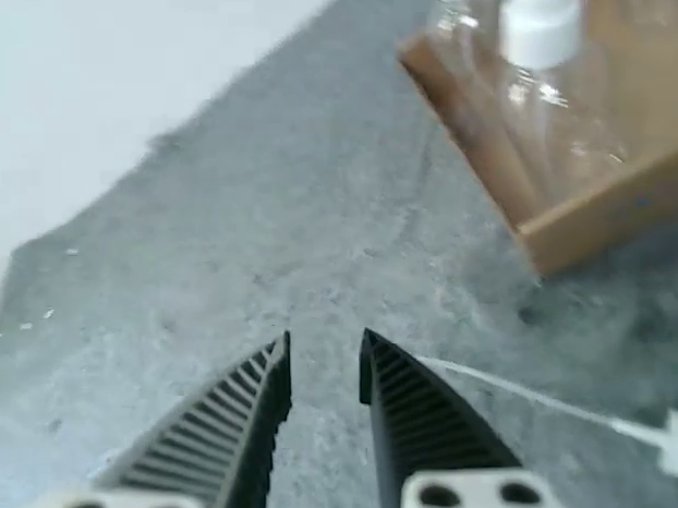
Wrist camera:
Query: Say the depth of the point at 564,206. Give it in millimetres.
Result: 208
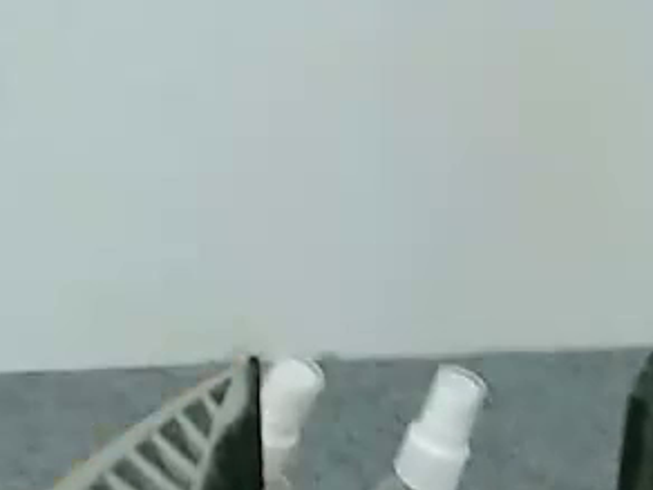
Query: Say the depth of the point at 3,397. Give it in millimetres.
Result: 507
